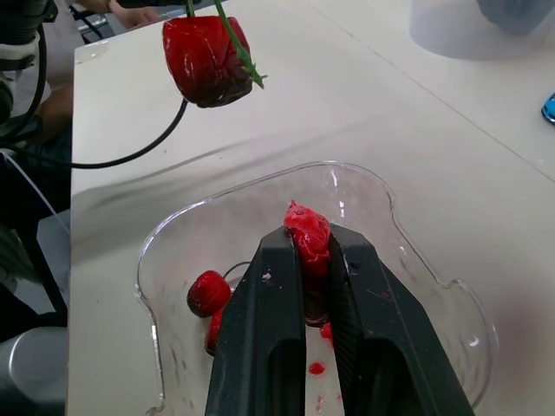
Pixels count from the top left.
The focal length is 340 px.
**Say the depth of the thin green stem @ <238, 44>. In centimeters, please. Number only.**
11.4

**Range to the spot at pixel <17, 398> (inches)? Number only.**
13.0

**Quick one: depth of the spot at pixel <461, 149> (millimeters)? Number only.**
306

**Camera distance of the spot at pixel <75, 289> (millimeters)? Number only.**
282

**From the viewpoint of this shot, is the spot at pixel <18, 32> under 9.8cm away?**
No

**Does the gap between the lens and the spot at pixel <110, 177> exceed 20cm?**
Yes

